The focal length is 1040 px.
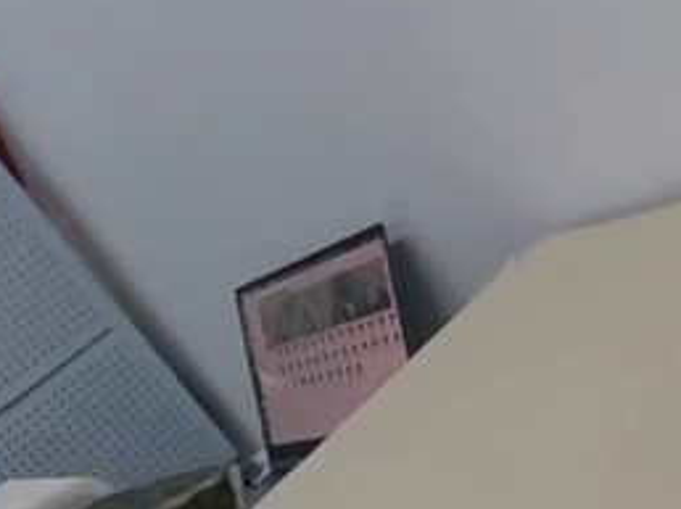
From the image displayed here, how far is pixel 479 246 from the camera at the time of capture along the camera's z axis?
930 mm

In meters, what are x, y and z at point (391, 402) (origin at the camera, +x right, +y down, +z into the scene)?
(0.037, 0.107, 0.747)

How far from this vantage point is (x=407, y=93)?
896 mm

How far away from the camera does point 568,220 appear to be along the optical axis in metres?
0.84

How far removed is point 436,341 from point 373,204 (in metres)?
0.23

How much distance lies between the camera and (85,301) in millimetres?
1437

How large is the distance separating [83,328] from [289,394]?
0.43 m

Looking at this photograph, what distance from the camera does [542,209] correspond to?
2.809 ft

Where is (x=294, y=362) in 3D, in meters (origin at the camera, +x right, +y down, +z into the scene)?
(-0.046, 0.113, 1.088)

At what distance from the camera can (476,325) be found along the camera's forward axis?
2.575ft

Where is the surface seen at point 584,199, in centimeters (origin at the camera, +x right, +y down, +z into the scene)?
(19.4, -4.5, 81.8)

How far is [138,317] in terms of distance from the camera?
4.803 ft

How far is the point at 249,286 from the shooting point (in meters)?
1.18

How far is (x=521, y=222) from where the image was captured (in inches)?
34.63
